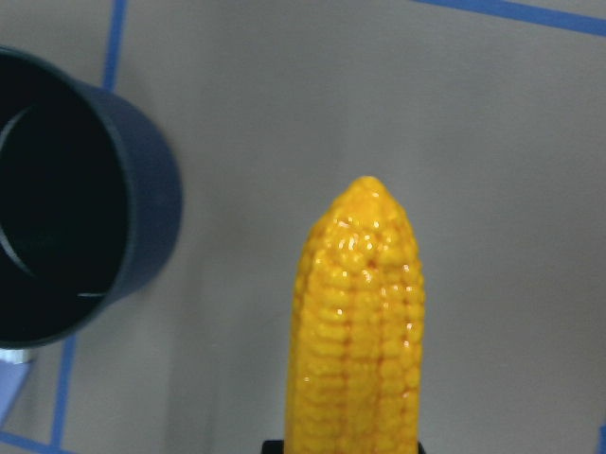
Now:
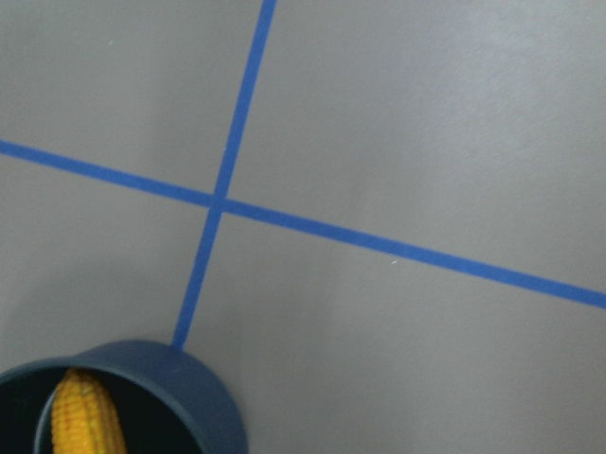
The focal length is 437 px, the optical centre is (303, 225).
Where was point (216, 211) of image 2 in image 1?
out of view
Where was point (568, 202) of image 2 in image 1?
out of view
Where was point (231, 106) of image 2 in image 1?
out of view
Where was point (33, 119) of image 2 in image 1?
out of view
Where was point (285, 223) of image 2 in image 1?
out of view
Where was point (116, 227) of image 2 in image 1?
out of view
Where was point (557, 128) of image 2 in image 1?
out of view
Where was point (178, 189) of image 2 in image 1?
out of view
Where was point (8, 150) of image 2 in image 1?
out of view
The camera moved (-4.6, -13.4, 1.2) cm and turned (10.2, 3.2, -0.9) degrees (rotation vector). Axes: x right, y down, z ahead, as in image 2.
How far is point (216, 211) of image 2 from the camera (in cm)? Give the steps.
In image 1: out of view, so can't triangulate
Depth by eye ≈ 31.9 cm
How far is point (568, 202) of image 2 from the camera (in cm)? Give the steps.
In image 1: out of view, so can't triangulate
Depth by eye ≈ 30.3 cm
